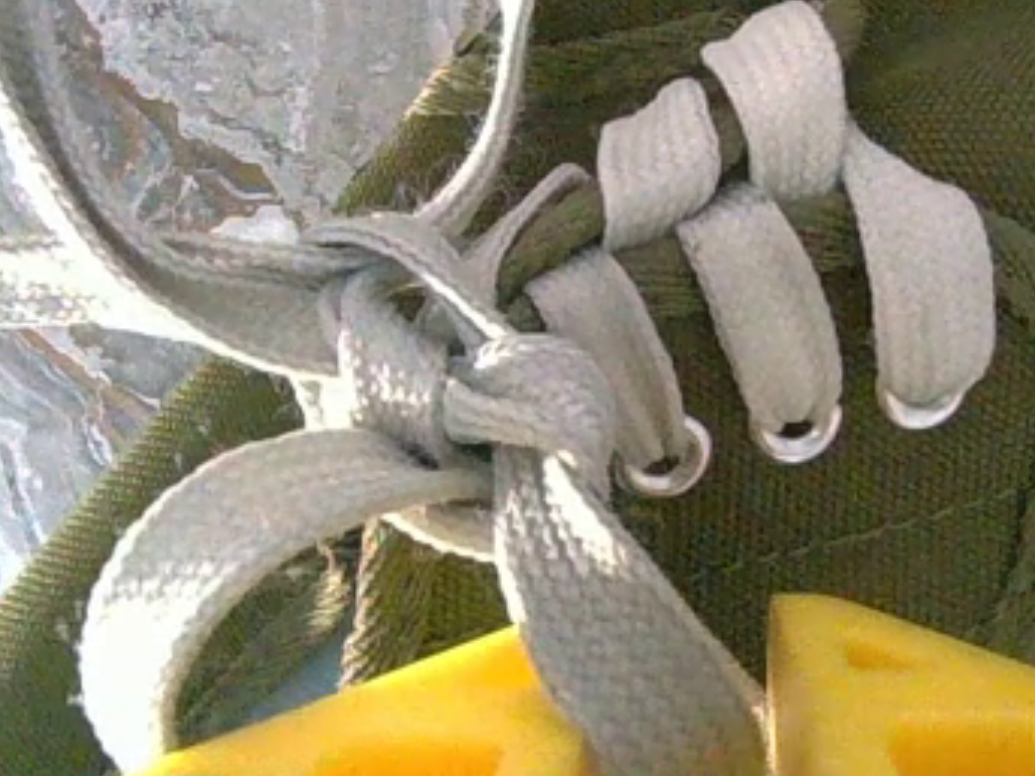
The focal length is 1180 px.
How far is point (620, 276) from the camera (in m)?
0.09
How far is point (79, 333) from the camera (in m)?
0.19
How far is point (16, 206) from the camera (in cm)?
19.1
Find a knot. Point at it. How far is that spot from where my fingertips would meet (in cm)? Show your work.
Where the fingertips would meet: pixel (696, 659), depth ~ 9.3 cm
Knot: pixel (529, 391), depth ~ 7.9 cm
Ahead = object depth - fingertip depth = 7.9 - 9.3 = -1.4 cm
Right of the fingertips ~ -1.1 cm
Down from the fingertips ~ -2.4 cm
Total distance = sqrt(ahead**2 + right**2 + down**2) = sqrt((-1.4)**2 + (-1.1)**2 + (-2.4)**2) = 3.0 cm
